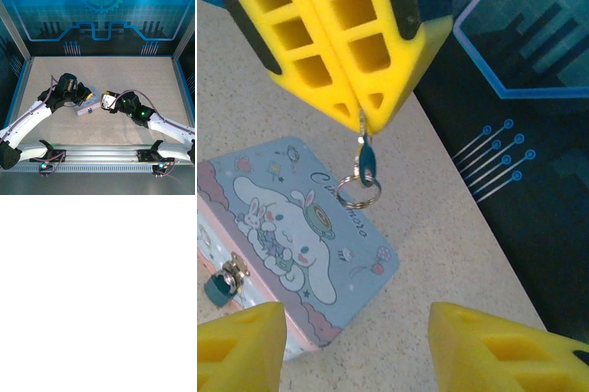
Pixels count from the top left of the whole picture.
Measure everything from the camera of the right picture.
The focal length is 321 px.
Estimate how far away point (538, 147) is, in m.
0.564
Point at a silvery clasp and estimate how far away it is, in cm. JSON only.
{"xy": [235, 272], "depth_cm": 25.0}
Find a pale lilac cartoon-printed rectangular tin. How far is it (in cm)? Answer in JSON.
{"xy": [295, 237], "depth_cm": 26.7}
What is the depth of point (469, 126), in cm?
67.0
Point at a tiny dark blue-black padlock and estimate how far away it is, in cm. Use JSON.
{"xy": [217, 289], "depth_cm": 25.9}
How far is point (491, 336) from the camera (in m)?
0.071
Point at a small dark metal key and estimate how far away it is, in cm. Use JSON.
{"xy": [367, 158], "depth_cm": 10.5}
